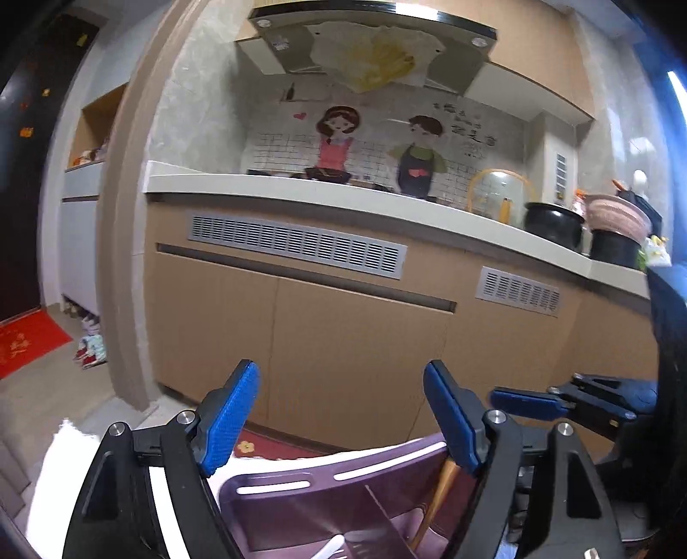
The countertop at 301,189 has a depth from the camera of 561 millimeters.
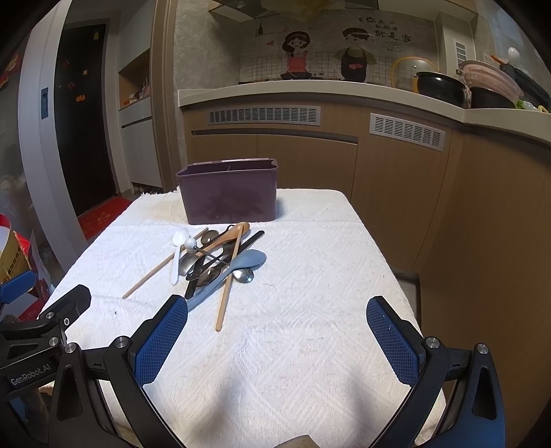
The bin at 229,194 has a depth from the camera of 374 millimeters.
